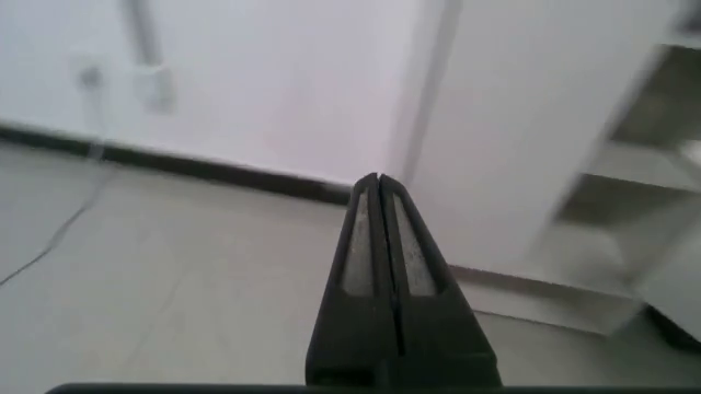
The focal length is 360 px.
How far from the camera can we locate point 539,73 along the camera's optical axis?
0.398 m

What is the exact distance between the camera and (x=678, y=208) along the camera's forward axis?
1.751ft

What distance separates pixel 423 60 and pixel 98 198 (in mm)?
746

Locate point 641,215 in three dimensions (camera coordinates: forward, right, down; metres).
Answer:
(0.604, 0.513, 0.024)

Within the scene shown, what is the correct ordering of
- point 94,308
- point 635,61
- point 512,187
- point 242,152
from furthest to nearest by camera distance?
point 242,152
point 94,308
point 512,187
point 635,61

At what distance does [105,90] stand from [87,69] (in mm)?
48

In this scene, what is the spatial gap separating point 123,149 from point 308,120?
450 mm

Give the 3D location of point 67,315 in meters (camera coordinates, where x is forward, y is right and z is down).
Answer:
(0.588, -0.466, 0.191)

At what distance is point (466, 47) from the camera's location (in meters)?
0.389

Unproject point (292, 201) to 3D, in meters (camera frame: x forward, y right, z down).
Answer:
(0.815, -0.122, 0.001)

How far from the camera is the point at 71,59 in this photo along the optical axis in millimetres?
714

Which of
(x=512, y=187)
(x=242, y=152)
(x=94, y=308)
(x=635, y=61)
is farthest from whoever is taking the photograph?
(x=242, y=152)

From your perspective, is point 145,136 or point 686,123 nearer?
point 686,123

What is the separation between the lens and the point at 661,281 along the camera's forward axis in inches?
21.77

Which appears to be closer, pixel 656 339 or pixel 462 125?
pixel 462 125

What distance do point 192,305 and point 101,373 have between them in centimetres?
15.5

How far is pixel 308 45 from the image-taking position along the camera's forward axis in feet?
2.122

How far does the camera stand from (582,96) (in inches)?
16.09

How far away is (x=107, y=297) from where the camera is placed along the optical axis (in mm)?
619

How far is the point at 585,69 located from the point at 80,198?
0.939 m

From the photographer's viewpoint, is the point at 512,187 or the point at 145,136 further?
the point at 145,136

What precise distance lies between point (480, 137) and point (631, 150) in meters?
0.317

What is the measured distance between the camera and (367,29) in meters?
0.618
